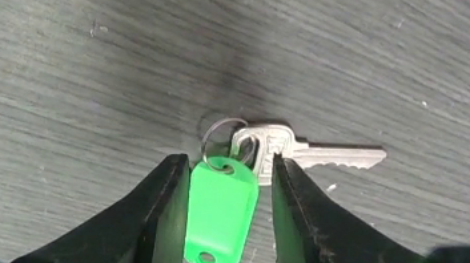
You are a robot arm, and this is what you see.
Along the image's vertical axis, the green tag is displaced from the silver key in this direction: down.
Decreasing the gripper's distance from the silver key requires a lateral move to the right.
